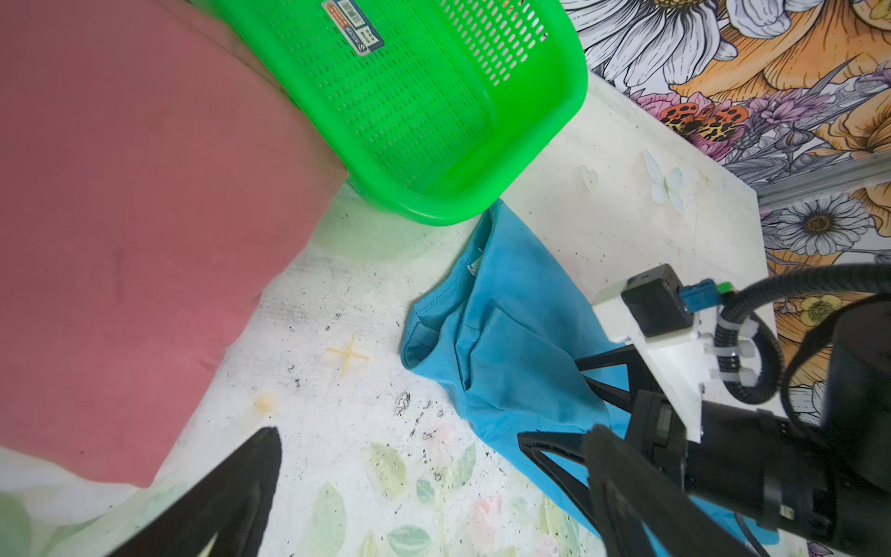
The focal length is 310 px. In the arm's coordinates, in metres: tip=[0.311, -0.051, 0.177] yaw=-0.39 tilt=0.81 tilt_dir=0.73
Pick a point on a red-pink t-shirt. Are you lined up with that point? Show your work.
Red-pink t-shirt: at (145, 216)
Where the gripper would land if it went straight down: (339, 390)
Offset right in the image ~ -0.112 m
Offset up in the image ~ 0.088 m
Image right, in the arm's axes = (cos(yaw), sin(yaw)) = (cos(-0.39), sin(-0.39)) = (0.925, -0.380)
Image up, in the arm's axes = (-sin(yaw), cos(yaw)) = (0.380, 0.925)
Move = offset right * image right + offset up * image up = -0.112 * (0.925, -0.380) + 0.088 * (0.380, 0.925) = (-0.070, 0.124) m
Goal = tip + move = (0.311, -0.051) + (-0.070, 0.124) = (0.241, 0.073) m
Length of the move = sqrt((-0.070)**2 + 0.124**2) = 0.142 m
Lined up (within 0.02 m)? 0.142 >= 0.02, so no
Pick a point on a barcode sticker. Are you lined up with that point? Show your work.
Barcode sticker: at (353, 24)
Where the gripper would land if it went straight down: (339, 390)
Offset right in the image ~ -0.011 m, ignoring height (the point only appears right of the landing spot because of the viewpoint)
Offset up in the image ~ 0.306 m
Image right, in the arm's axes = (cos(yaw), sin(yaw)) = (cos(-0.39), sin(-0.39)) = (0.925, -0.380)
Image up, in the arm's axes = (-sin(yaw), cos(yaw)) = (0.380, 0.925)
Move = offset right * image right + offset up * image up = -0.011 * (0.925, -0.380) + 0.306 * (0.380, 0.925) = (0.106, 0.287) m
Goal = tip + move = (0.311, -0.051) + (0.106, 0.287) = (0.417, 0.236) m
Length of the move = sqrt(0.106**2 + 0.287**2) = 0.306 m
Lined up (within 0.02 m)? 0.306 >= 0.02, so no
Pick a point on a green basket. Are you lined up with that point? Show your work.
Green basket: at (435, 121)
Where the gripper would land if it went straight down: (339, 390)
Offset right in the image ~ 0.075 m
Offset up in the image ~ 0.237 m
Image right, in the arm's axes = (cos(yaw), sin(yaw)) = (cos(-0.39), sin(-0.39)) = (0.925, -0.380)
Image up, in the arm's axes = (-sin(yaw), cos(yaw)) = (0.380, 0.925)
Move = offset right * image right + offset up * image up = 0.075 * (0.925, -0.380) + 0.237 * (0.380, 0.925) = (0.159, 0.191) m
Goal = tip + move = (0.311, -0.051) + (0.159, 0.191) = (0.470, 0.140) m
Length of the move = sqrt(0.159**2 + 0.191**2) = 0.249 m
Lined up (within 0.02 m)? 0.249 >= 0.02, so no
